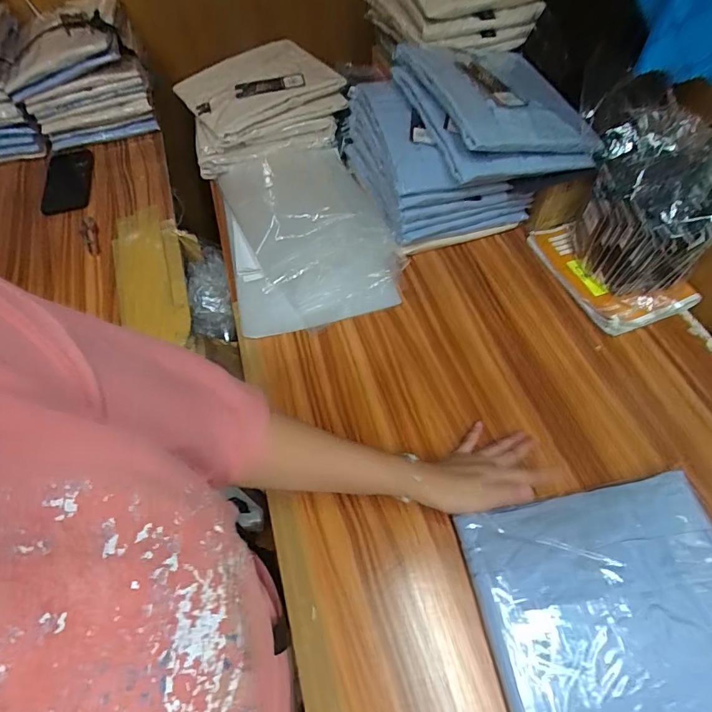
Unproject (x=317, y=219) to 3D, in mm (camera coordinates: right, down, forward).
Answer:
(-58, -206, 661)

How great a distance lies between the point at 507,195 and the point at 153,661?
657mm

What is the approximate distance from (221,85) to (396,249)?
1.646 ft

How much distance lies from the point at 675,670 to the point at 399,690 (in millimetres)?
237

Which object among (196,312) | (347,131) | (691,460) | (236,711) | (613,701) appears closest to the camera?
(236,711)

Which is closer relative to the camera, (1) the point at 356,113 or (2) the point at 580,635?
(2) the point at 580,635

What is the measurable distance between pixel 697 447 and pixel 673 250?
0.777ft

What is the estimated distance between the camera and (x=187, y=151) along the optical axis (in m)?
1.240

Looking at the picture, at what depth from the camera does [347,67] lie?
92.0 centimetres

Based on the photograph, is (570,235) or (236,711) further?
(570,235)

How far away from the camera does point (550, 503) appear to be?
0.468 m

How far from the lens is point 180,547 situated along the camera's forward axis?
0.212 metres

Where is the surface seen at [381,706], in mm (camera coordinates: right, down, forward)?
(23, 317, 395)

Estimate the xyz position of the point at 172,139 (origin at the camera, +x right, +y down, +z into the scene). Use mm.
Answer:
(-517, -610, 1229)

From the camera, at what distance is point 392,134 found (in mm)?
645

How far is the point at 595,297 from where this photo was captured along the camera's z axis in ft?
2.072

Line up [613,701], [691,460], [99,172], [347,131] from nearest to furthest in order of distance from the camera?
[613,701] < [691,460] < [347,131] < [99,172]

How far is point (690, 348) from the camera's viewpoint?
0.573 metres

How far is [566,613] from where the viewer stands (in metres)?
0.393

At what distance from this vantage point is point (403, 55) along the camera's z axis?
66.0 centimetres

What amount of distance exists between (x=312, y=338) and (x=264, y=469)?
10.71 inches

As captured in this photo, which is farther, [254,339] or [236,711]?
[254,339]

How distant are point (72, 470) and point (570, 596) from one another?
0.420m
